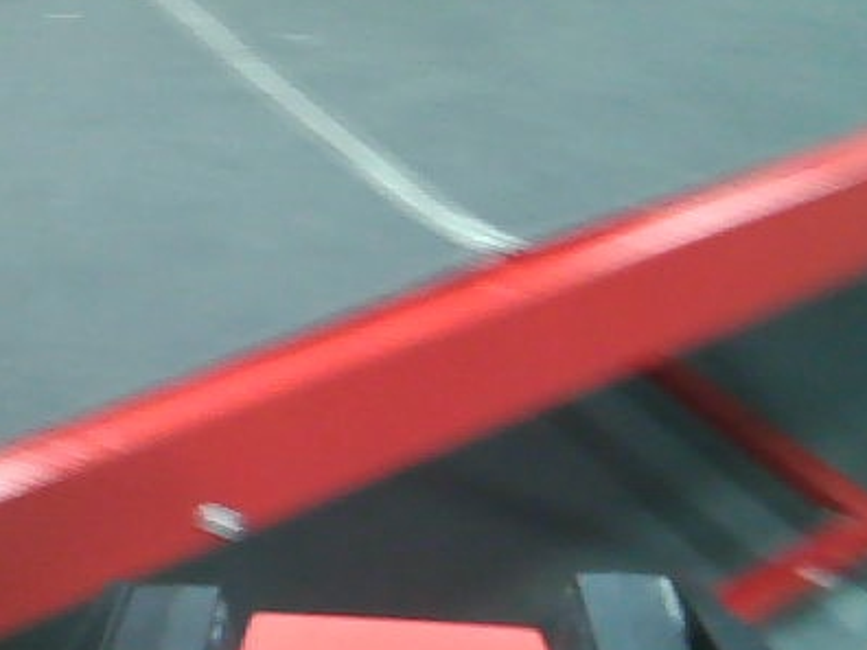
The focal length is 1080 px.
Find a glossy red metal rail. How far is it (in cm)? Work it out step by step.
Position in the image: (342, 419)
Opposite edges: (344, 321), (404, 466)
Size in the image = √((404 - 344)² + (466 - 321)²) = 157 px
Physical size ≈ 9.7 cm
Depth = focal length · physical size / size in the image = 1080 · 9.7 / 157 = 66.7 cm
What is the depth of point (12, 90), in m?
0.953
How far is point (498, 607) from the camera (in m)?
1.420
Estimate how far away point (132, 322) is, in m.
0.641
